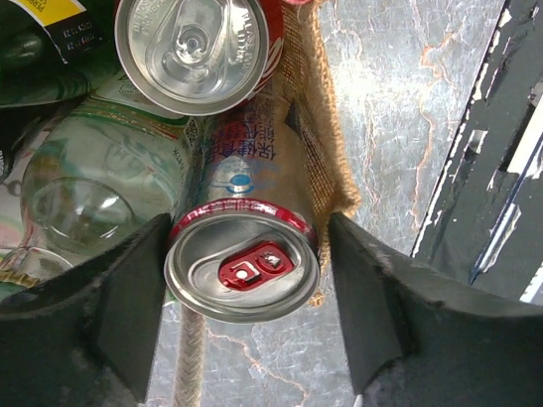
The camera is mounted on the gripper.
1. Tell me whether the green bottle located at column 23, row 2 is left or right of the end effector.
left
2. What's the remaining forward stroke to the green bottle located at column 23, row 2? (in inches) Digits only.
1.4
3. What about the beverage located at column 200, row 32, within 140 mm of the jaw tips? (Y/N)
Y
